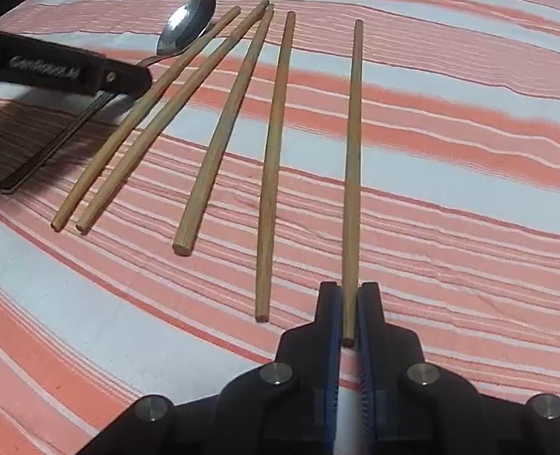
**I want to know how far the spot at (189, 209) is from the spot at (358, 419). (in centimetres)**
Roughly 9.8 cm.

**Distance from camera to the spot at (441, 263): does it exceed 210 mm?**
No.

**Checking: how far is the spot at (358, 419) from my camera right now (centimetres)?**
Roughly 10.3 cm.

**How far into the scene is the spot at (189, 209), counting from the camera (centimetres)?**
Roughly 15.7 cm.

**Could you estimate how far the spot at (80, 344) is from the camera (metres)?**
Roughly 0.124 m.

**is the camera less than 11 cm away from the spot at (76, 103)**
No.

